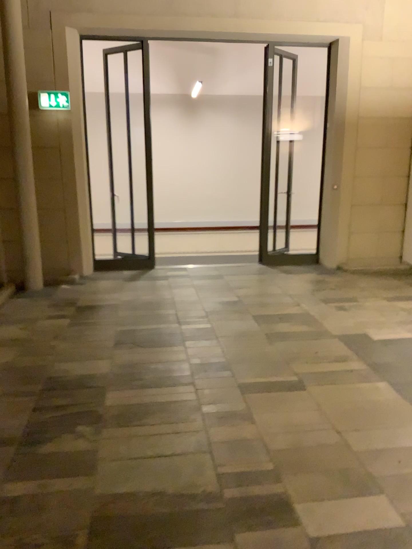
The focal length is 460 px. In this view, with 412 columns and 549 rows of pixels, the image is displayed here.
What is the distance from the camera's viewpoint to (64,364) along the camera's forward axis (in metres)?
3.50

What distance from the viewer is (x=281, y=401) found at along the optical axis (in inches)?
118

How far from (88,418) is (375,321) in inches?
116

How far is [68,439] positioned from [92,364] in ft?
3.19

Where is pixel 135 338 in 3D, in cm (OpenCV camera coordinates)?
(-61, 62, 402)

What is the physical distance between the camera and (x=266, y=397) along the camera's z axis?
3.05m

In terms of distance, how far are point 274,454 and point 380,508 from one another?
57cm

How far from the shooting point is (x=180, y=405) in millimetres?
2936

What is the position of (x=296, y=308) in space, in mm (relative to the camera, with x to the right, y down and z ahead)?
(968, 429, 4895)

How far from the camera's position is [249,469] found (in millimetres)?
2324

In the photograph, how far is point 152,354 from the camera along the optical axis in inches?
146

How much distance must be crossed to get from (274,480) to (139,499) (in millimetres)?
656

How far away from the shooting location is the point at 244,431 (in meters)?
2.66

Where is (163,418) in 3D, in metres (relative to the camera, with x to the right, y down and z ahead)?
(-0.25, 0.91, 2.79)

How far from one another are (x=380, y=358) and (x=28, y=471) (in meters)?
2.68

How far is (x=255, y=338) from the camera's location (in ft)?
13.3

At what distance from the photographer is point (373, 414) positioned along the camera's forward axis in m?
2.86

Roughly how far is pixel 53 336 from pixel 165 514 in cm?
238
